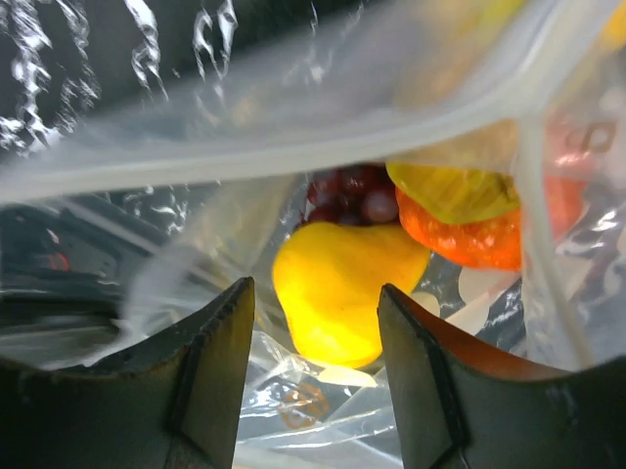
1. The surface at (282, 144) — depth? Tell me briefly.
Close to 28.2 cm.
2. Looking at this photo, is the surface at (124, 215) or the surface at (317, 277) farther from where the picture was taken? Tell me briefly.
The surface at (124, 215) is further.
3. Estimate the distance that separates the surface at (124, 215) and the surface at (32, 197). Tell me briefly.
Close to 10.2 cm.
